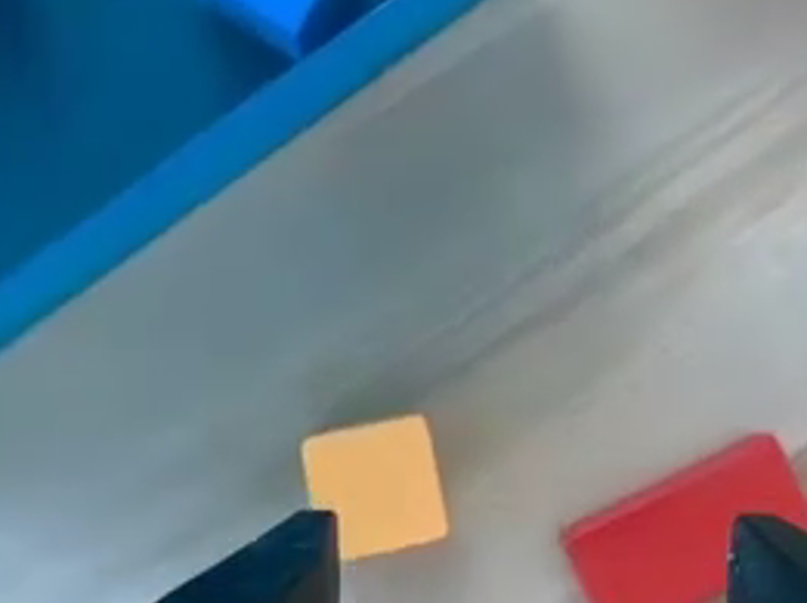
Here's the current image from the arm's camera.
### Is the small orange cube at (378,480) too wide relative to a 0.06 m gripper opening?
no

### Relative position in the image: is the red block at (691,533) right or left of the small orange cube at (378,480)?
right

